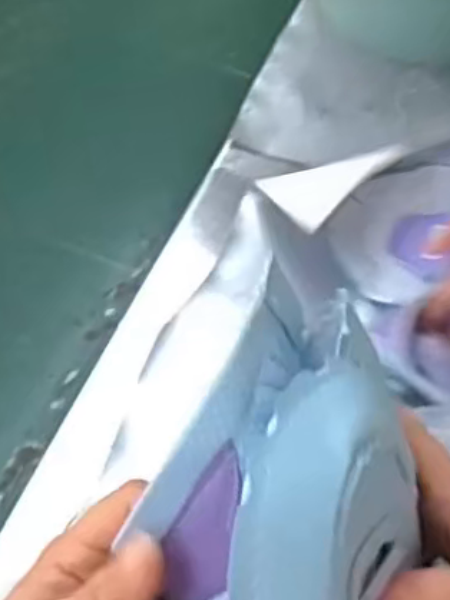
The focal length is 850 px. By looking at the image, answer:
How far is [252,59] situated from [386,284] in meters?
0.368

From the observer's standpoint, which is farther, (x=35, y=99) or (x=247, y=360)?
(x=35, y=99)

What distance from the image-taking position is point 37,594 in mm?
307

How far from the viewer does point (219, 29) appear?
3.396ft

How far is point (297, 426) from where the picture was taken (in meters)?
0.274

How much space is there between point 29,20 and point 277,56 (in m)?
0.293

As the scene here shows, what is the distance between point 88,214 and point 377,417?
61.0 centimetres

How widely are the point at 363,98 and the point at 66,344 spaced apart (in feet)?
1.388

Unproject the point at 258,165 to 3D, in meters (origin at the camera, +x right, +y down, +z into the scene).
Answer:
(0.034, -0.137, 0.880)

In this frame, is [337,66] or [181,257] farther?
[337,66]

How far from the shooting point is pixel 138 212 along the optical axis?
856mm

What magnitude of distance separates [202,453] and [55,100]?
724mm

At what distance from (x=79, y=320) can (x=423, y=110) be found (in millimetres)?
440

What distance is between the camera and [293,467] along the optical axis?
270 millimetres

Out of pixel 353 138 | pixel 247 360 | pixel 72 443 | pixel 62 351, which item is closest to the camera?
pixel 247 360

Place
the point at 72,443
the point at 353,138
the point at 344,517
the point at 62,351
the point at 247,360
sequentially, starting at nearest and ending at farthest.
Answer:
the point at 344,517 < the point at 247,360 < the point at 72,443 < the point at 62,351 < the point at 353,138

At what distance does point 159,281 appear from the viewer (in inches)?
31.44

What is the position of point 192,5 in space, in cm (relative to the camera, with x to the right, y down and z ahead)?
(-3.9, -36.0, 105.8)

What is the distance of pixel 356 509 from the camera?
0.276 metres

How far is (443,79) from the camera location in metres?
0.952

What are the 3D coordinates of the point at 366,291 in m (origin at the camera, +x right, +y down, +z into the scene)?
(0.128, -0.008, 0.777)

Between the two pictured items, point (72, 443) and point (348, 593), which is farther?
point (72, 443)

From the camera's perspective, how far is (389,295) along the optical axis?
0.773 m
